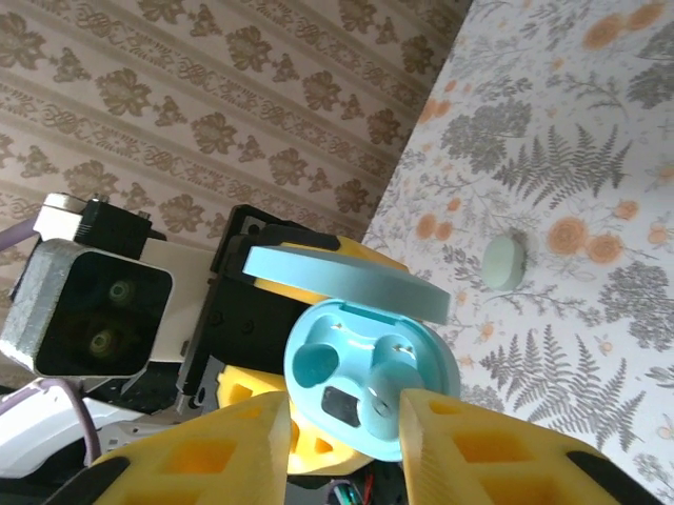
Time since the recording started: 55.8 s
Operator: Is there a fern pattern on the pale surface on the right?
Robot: Yes, grey ferns.
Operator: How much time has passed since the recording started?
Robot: 55.8 s
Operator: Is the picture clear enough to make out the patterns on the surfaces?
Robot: Yes, the patterns are clear enough to make out, though the image is a little soft and grainy.
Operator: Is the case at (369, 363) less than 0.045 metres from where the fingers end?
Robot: Yes
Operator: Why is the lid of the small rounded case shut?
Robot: It isn't shut; the lid is open.
